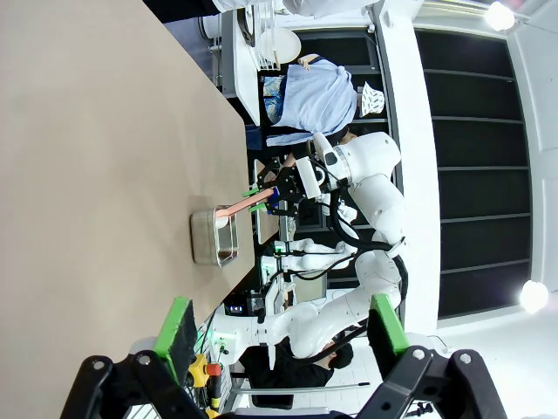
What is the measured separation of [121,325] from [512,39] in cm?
623.8

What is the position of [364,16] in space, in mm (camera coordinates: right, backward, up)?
(1368, -4193, 3121)

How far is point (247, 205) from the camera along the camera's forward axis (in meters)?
0.67

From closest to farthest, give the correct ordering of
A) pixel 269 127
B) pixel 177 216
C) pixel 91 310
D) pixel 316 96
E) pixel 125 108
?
1. pixel 91 310
2. pixel 125 108
3. pixel 177 216
4. pixel 316 96
5. pixel 269 127

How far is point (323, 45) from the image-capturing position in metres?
4.54

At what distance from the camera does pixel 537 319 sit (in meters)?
3.77

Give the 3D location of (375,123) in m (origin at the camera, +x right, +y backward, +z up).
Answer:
(1.490, -4.572, 1.391)

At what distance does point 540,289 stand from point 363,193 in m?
5.21

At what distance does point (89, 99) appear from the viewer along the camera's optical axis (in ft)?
1.01

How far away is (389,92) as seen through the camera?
438.6cm

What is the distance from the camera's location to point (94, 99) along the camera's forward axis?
31.9cm

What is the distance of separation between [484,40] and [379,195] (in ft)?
18.10

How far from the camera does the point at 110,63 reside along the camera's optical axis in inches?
13.57

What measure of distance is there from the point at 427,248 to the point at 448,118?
2.02 metres

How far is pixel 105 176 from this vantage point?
34.8cm

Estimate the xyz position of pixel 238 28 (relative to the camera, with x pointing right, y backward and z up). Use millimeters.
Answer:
(-184, -1287, 860)

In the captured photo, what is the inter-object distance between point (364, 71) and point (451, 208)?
8.215 feet

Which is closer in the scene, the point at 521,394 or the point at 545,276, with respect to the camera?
the point at 521,394

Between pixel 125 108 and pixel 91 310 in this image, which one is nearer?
pixel 91 310

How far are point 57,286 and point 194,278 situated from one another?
14.71 inches

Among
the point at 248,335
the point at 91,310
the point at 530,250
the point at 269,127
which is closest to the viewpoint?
the point at 91,310

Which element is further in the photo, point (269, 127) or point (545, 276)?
point (545, 276)

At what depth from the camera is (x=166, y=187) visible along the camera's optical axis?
20.55 inches
